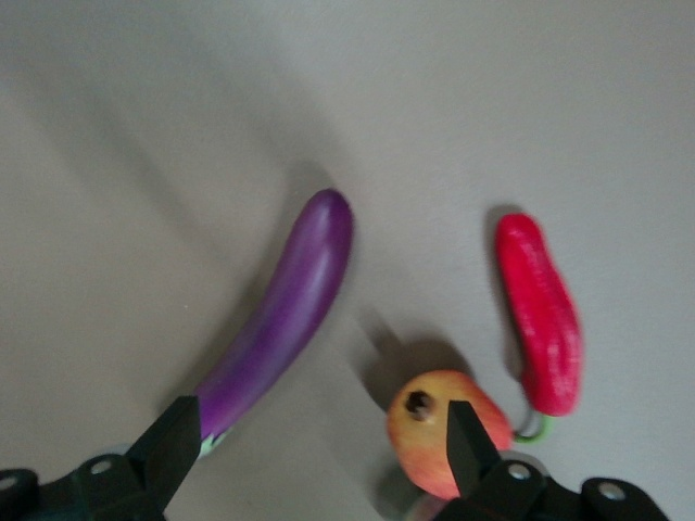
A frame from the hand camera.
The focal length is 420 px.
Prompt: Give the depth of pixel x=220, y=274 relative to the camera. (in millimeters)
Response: It's roughly 280 millimeters from the lens.

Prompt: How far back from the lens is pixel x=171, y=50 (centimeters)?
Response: About 24 centimeters from the camera.

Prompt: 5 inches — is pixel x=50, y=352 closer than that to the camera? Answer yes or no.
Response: no

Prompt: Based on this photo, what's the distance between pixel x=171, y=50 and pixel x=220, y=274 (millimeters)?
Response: approx 136 millimeters

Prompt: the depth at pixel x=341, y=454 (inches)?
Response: The camera is 13 inches from pixel x=341, y=454.

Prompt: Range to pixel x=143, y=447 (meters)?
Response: 0.12 meters.

